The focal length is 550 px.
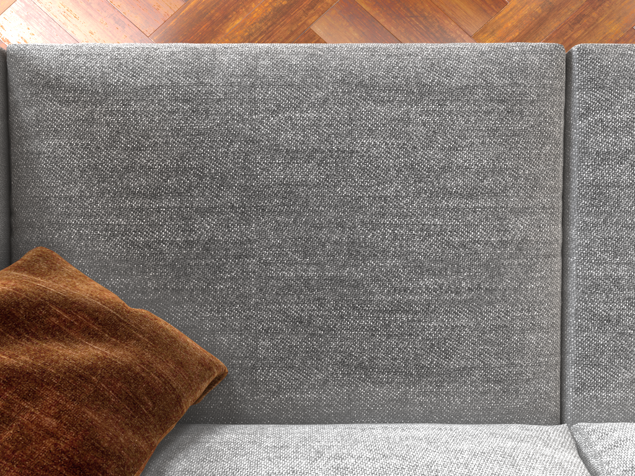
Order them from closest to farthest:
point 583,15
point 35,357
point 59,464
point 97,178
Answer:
point 59,464
point 35,357
point 97,178
point 583,15

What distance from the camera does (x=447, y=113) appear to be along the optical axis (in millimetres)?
1154

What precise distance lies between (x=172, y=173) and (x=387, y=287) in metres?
0.51

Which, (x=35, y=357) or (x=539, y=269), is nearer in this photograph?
(x=35, y=357)

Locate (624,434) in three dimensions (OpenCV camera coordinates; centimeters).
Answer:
(61, 37, 110)

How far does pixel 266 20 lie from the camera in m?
1.54

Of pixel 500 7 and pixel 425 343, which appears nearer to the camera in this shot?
pixel 425 343

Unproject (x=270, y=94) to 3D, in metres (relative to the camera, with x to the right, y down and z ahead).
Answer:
(-0.10, -0.33, 1.16)

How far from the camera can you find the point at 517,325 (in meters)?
1.17

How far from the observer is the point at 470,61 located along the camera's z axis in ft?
3.83

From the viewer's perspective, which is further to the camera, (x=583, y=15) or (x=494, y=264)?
(x=583, y=15)

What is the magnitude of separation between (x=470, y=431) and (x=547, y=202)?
0.50 m

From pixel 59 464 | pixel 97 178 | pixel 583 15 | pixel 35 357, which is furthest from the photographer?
pixel 583 15

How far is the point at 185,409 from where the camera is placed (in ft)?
3.40

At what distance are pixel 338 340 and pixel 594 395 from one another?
563 millimetres

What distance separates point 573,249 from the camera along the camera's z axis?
1.19 metres

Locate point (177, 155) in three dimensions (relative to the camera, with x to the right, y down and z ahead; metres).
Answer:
(-0.29, -0.20, 1.15)

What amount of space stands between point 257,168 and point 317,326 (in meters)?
0.36

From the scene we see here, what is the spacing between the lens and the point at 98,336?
3.28 feet

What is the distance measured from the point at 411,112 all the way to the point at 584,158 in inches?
15.1

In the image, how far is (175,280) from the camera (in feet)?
3.80

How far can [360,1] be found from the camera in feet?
5.04

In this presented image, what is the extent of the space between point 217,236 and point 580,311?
794 millimetres
